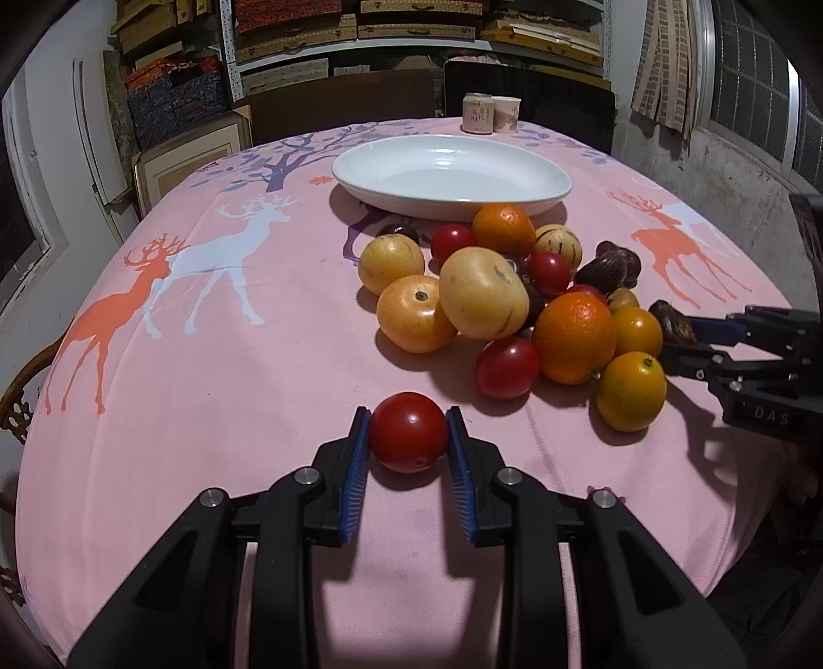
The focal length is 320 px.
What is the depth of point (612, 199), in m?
0.328
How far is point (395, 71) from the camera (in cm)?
102.1
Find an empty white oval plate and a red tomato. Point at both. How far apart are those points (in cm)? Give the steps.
Empty white oval plate: pixel (453, 175), depth ≈ 33.4 cm
Red tomato: pixel (409, 433), depth ≈ 10.5 cm
Offset across the image ≈ 23.0 cm
Depth offset = 33.4 - 10.5 = 22.9 cm
Total distance = √(offset across the image² + depth offset²) = √(23.0² + 22.9²) = 32.5 cm
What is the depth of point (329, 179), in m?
0.358
